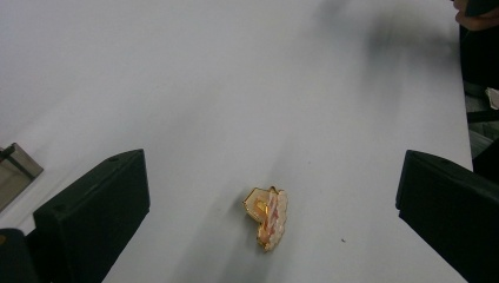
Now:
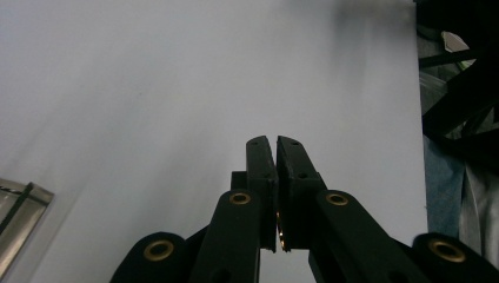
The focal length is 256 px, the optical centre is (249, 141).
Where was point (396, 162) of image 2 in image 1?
hidden
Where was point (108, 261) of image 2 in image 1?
hidden
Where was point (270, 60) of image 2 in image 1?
[296, 74]
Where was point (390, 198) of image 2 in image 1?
hidden
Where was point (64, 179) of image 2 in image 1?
[59, 158]
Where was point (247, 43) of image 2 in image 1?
[275, 56]
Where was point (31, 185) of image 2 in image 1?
[12, 147]
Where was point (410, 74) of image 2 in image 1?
[453, 107]
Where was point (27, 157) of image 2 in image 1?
[30, 131]
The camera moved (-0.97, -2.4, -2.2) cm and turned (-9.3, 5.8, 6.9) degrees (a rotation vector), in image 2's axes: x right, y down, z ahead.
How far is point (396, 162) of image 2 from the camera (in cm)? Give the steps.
Same point in image 1: hidden, so can't triangulate
Depth ≈ 23.1 cm
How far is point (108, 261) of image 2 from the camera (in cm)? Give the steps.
Same point in image 1: hidden, so can't triangulate
Depth ≈ 15.2 cm
